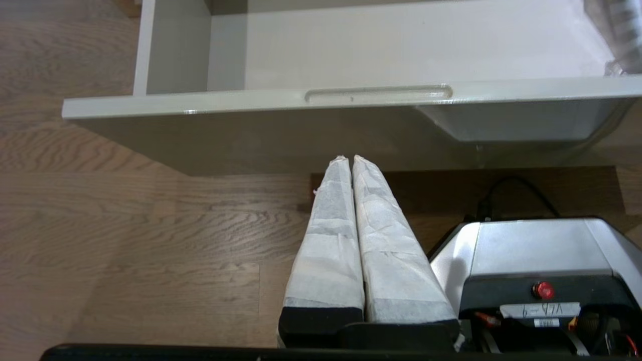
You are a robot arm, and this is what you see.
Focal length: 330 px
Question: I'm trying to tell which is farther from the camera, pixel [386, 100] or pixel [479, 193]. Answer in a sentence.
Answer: Out of pixel [386, 100] and pixel [479, 193], the one further from the camera is pixel [479, 193].

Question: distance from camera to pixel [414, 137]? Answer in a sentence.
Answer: The estimated depth of pixel [414, 137] from the camera is 34.0 cm.

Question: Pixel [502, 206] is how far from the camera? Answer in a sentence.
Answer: Pixel [502, 206] lies at roughly 82.3 cm from the camera.

